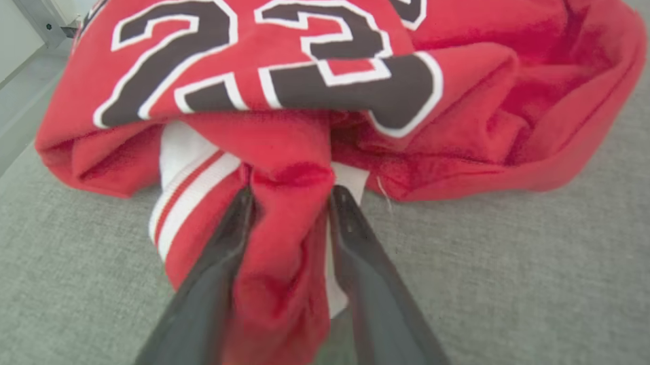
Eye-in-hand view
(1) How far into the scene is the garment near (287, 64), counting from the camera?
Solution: 8.4 centimeters
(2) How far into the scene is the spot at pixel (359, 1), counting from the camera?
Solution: 12.3 centimeters
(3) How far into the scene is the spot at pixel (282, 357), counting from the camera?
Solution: 8.8 centimeters
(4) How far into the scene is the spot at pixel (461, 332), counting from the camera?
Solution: 10.0 centimeters
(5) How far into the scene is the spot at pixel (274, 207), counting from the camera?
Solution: 8.9 centimeters
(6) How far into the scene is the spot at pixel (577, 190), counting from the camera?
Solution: 12.1 centimeters
